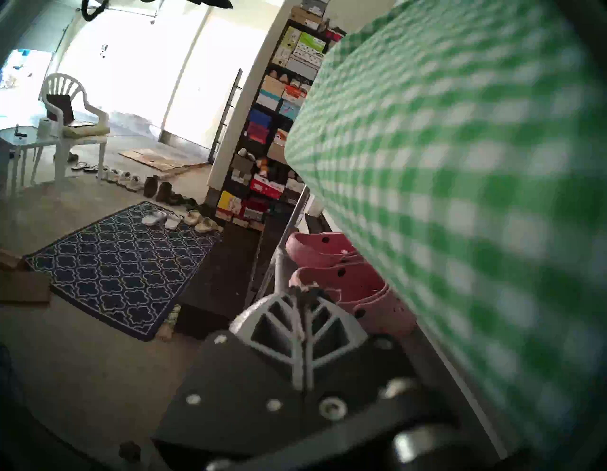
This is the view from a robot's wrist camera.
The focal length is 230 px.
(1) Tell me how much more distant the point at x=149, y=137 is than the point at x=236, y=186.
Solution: 7.0 ft
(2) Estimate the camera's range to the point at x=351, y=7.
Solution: 5.4 ft
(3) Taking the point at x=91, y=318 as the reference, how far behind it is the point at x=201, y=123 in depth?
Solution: 11.2 ft
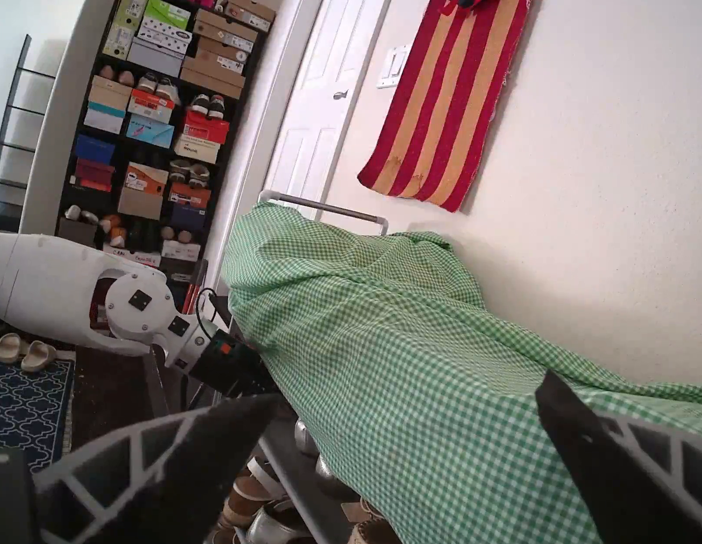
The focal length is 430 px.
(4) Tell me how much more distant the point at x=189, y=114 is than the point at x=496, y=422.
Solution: 6.2 ft
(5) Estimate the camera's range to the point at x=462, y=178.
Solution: 2.6 ft
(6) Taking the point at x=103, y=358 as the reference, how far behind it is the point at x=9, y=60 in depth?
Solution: 5.8 ft
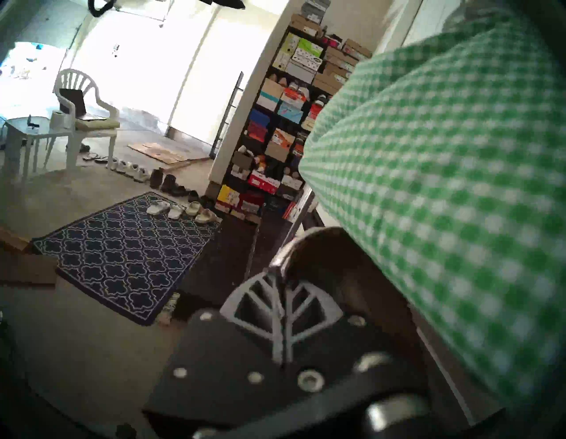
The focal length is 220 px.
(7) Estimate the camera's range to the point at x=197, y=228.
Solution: 5.7 ft
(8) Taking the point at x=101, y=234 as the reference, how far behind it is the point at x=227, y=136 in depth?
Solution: 2.9 ft
